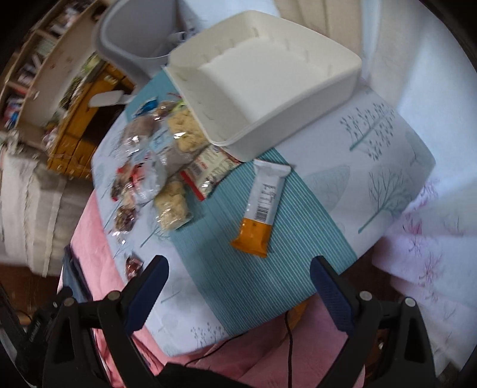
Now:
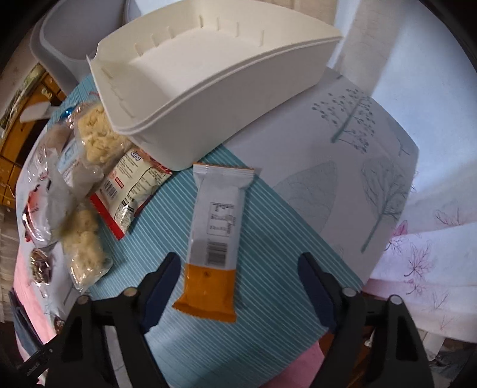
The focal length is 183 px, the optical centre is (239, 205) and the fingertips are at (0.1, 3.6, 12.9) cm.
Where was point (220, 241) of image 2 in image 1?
[265, 206]
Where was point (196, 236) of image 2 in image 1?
[251, 202]
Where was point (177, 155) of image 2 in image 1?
[245, 154]
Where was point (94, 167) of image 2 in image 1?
[186, 154]
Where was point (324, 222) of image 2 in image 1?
[334, 206]
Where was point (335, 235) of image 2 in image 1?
[339, 216]
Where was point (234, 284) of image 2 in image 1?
[269, 235]
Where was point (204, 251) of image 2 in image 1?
[255, 211]
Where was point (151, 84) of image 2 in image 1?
[222, 93]
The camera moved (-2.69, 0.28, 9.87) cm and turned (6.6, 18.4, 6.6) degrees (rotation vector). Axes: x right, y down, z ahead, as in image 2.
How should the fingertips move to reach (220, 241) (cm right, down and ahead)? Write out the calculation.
Same point in image 1: (265, 206)
Lens distortion: small
Without the rotation = (265, 206) rotated by (-6.6, -18.4, -6.6) degrees = (207, 228)
Parallax in x = 207 - 220 = -13 px
Pixels from centre = 207 - 239 = -32 px
Depth = (focal length * move right - pixels from centre * move ahead) / parallax = (183 * (-2.69) - (-32) * 9.87) / (-13) = (-492.27 - (-315.84)) / (-13) = -176.43 / (-13) = 13.6 cm
Right of the camera = (x - centre x) * depth / focal length = (220 - 239) * 13.6 / 183 = -1.4 cm
Down from the camera = (y - centre y) * depth / focal length = (241 - 205) * 13.6 / 183 = 2.7 cm
Offset = (right, down, depth) - fingertips = (-1.4, 2.7, 13.6) - (0.1, 3.6, 12.9) = (-1.5, -0.9, 0.7) cm
Between the fingers? maybe
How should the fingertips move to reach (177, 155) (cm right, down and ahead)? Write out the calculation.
Same point in image 1: (245, 154)
Lens distortion: small
Without the rotation = (245, 154) rotated by (-6.6, -18.4, -6.6) degrees = (180, 178)
Parallax in y = 178 - 155 = 23 px
Pixels from centre = 178 - 205 = -27 px
Depth = (focal length * move down - pixels from centre * move ahead) / parallax = (183 * 0.28 - (-27) * 9.87) / 23 = (51.24 - (-266.49)) / 23 = 317.73 / 23 = 13.8 cm
Right of the camera ~ -5.0 cm
Down from the camera ~ -4.0 cm
Offset = (right, down, depth) - fingertips = (-5.0, -4.0, 13.8) - (0.1, 3.6, 12.9) = (-5.1, -7.6, 0.9) cm
Between the fingers? no
